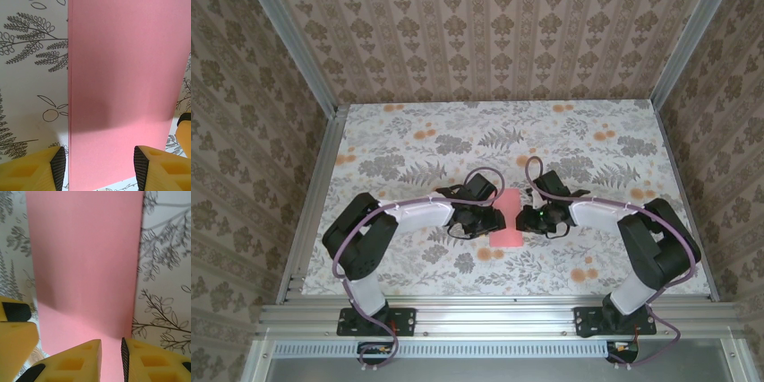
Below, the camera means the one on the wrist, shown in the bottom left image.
Along where the gripper points, the separation between its tips and the paper at x=86, y=262 is 3 cm.
According to the wrist camera, the paper at x=86, y=262 sits relative to the claw's center line at 4 cm up.
With respect to the fingers, the paper at x=86, y=262 is located on the left.
